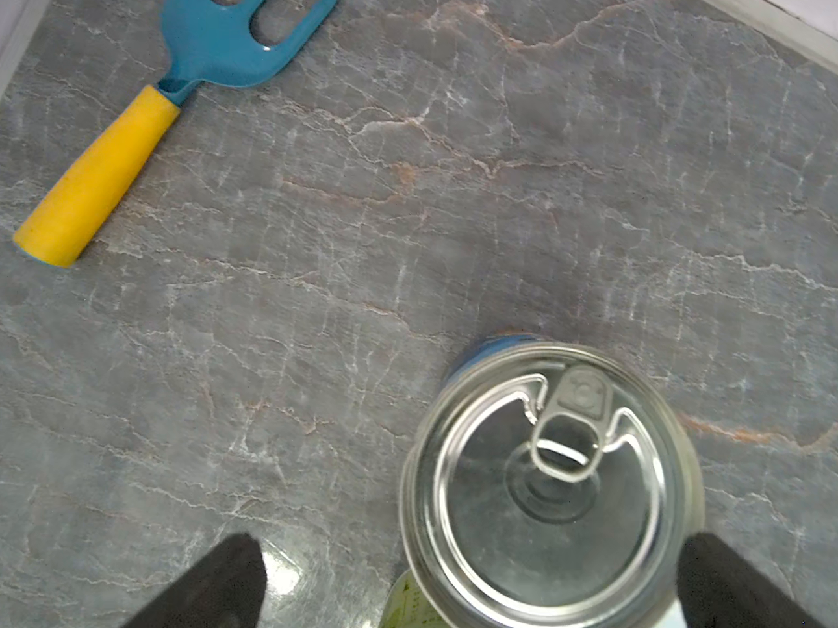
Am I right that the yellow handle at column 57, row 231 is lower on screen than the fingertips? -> No.
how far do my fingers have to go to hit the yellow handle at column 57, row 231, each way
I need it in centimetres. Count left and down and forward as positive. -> (+20.6, -2.1, +15.2)
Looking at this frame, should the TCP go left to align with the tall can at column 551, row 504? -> No.
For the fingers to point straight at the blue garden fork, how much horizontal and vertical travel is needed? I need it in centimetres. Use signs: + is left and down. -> (+13.1, -9.7)
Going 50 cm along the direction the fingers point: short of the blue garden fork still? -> No.
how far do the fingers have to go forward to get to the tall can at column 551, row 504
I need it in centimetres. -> 2.7
